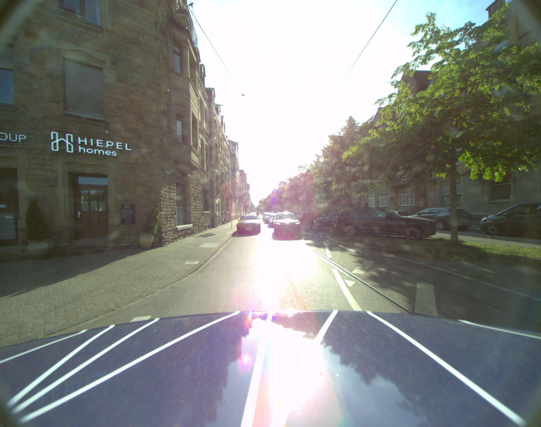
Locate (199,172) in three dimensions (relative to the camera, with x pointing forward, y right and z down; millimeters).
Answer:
(14307, -5456, -3213)

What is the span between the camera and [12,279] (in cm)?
495

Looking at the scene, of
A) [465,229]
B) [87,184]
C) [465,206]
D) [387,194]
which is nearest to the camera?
[87,184]

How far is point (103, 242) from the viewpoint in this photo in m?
7.77

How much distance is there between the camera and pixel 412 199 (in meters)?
21.4

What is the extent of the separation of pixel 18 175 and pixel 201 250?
633cm

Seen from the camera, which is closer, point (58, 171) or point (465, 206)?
point (58, 171)

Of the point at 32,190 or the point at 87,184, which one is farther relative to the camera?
the point at 87,184

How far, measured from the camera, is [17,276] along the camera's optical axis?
17.0 feet

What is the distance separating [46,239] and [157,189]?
373cm

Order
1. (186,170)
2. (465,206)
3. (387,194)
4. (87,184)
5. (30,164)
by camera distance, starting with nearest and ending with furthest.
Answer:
(30,164)
(186,170)
(87,184)
(465,206)
(387,194)

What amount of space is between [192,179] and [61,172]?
6387 mm

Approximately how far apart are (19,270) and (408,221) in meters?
14.5

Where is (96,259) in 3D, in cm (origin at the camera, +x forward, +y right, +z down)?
(682, -630, 156)

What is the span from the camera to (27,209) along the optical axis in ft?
20.7

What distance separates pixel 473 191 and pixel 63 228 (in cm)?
2565

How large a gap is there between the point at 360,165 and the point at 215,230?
12602 millimetres

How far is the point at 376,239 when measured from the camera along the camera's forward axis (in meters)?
10.4

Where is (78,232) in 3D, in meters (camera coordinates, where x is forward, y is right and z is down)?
(7.43, -7.55, 0.65)

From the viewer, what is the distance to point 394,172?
6370mm

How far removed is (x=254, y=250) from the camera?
843 cm

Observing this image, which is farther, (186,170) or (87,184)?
(87,184)

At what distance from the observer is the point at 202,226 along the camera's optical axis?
47.6 feet
